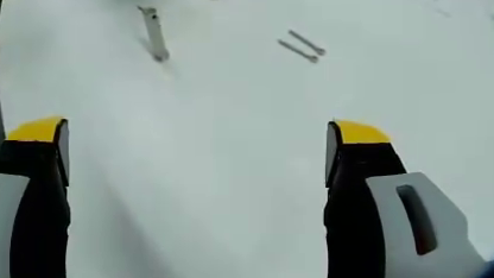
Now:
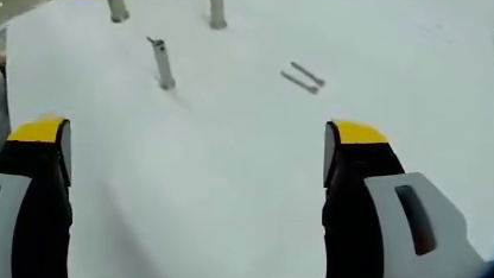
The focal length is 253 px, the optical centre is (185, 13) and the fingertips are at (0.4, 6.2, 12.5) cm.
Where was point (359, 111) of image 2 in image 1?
[359, 85]
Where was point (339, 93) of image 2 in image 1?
[339, 63]
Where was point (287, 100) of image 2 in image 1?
[284, 71]
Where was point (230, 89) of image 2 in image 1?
[226, 59]
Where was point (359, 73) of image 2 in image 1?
[358, 43]
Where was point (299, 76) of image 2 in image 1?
[298, 45]
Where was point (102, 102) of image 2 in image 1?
[94, 76]
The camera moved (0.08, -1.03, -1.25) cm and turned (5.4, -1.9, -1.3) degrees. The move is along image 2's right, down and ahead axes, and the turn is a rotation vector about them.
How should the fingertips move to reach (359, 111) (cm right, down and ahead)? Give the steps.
Match in image 1: (359, 85)
Lens distortion: too large to triangulate
Estimated depth ≈ 20.9 cm
Right of the camera ≈ 18.6 cm
Down from the camera ≈ 10.5 cm
From the fingertips = (right, down, depth) − fingertips = (18.6, 10.5, 20.9) − (0.4, 6.2, 12.5) = (18.2, 4.3, 8.4) cm
Between the fingers? no
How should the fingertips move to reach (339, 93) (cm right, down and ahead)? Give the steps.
Match in image 1: (339, 63)
Lens distortion: too large to triangulate
Estimated depth ≈ 23.7 cm
Right of the camera ≈ 17.3 cm
Down from the camera ≈ 9.0 cm
From the fingertips = (right, down, depth) − fingertips = (17.3, 9.0, 23.7) − (0.4, 6.2, 12.5) = (16.9, 2.8, 11.2) cm
Between the fingers? no
